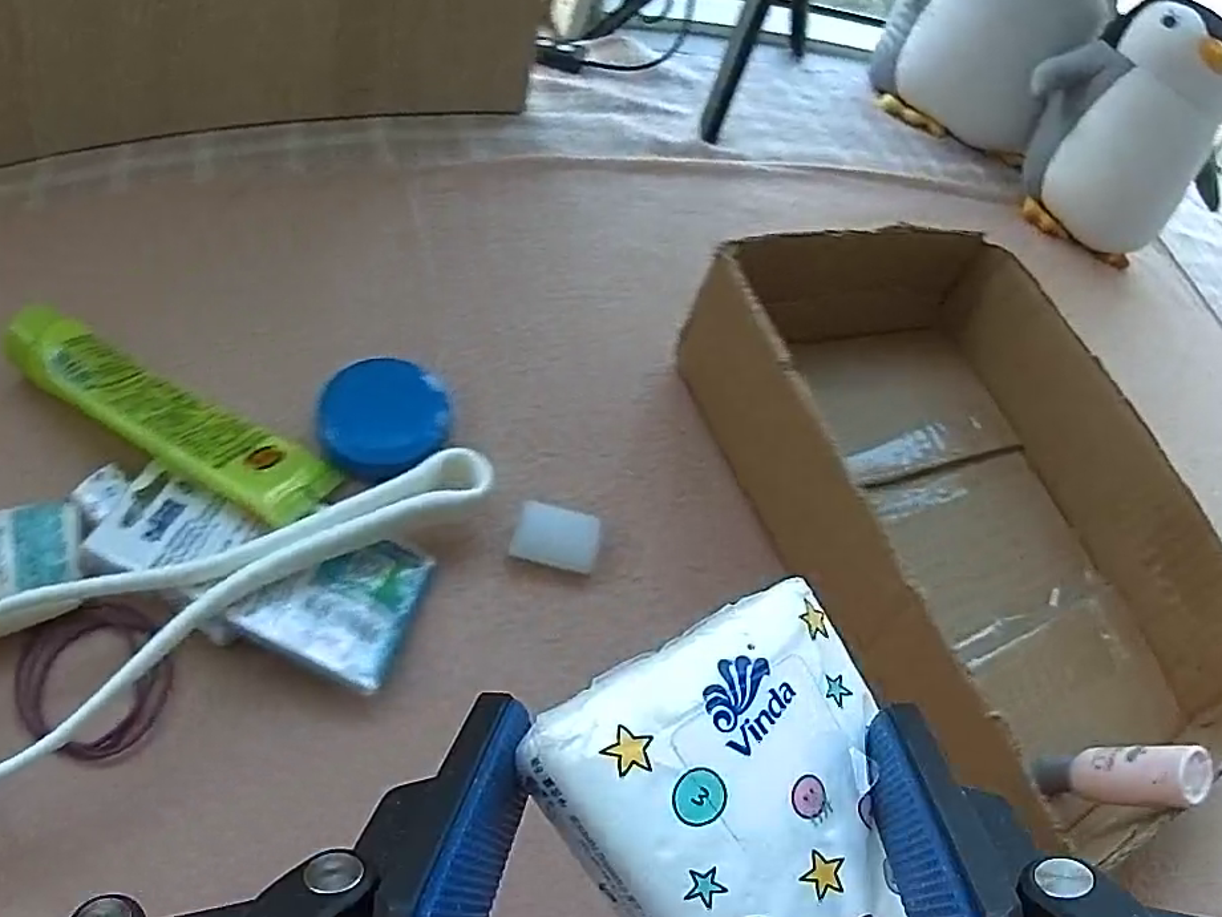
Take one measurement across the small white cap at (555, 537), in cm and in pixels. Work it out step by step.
Actual size ≈ 3.0 cm
Opposite edges: (514, 526), (600, 549)
Apparent size = √((600 − 514)² + (549 − 526)²) = 89 px
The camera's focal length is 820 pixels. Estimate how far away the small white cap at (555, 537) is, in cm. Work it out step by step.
Depth = focal length × actual size / apparent size = 820 × 3.0 / 89 = 27.6 cm
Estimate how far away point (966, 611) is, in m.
0.317
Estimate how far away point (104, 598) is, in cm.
21.3
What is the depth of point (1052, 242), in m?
0.531
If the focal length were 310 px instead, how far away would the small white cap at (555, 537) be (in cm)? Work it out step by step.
Depth = focal length × actual size / apparent size = 310 × 3.0 / 89 = 10.4 cm
